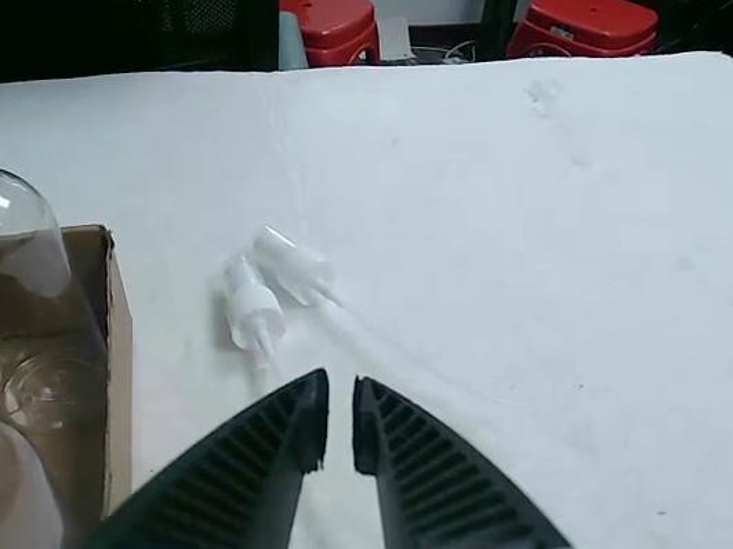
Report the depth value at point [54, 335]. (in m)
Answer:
0.216 metres
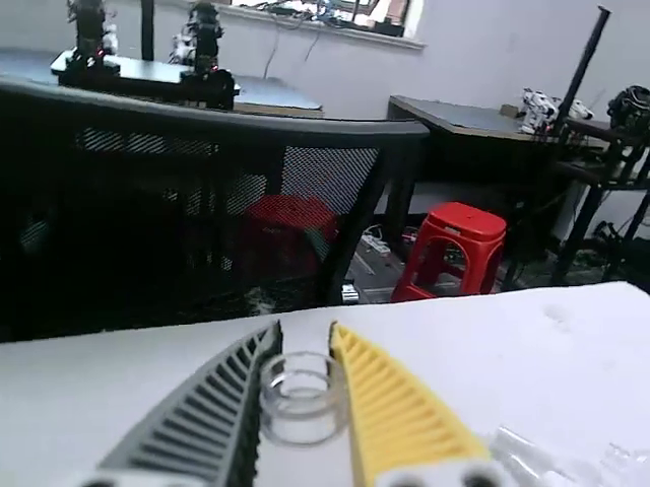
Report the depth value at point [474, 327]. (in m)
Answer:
0.469 metres
